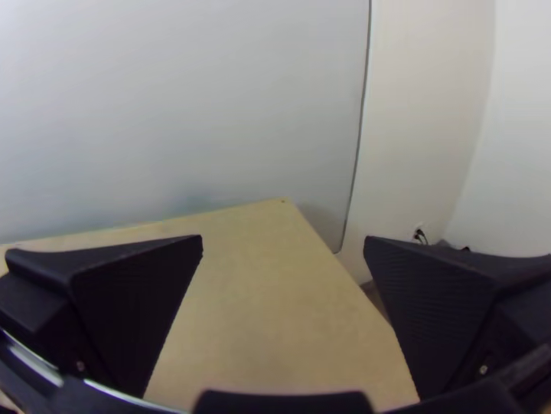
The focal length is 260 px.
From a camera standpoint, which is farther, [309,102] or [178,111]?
[309,102]

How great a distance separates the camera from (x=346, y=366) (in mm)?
315

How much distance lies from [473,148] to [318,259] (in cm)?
126.2

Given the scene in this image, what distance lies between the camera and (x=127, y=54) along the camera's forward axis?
0.406 metres

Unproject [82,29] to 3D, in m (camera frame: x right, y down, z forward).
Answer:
(-0.402, -0.339, 0.329)

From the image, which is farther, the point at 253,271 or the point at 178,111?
the point at 178,111

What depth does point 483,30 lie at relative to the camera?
0.711 metres

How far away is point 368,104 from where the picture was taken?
2.310 ft

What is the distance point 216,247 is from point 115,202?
0.291 metres

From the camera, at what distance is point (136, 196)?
0.583m

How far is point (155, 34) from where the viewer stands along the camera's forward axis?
1.335ft

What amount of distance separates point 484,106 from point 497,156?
0.280 meters

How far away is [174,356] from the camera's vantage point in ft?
1.054

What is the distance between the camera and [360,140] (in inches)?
30.40

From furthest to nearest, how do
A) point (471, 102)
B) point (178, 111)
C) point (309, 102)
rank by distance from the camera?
point (471, 102) → point (309, 102) → point (178, 111)

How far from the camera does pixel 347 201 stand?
0.901 m

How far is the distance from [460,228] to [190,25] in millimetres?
1745

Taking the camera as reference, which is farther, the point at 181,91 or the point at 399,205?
the point at 399,205

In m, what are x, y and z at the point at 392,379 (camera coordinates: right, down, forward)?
(0.160, 0.252, 0.287)

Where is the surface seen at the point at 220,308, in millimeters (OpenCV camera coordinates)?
(-89, 167, 402)

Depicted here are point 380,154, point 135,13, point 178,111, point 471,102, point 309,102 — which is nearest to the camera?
point 135,13

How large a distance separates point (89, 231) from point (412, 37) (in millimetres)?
1074

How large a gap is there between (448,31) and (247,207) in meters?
0.947
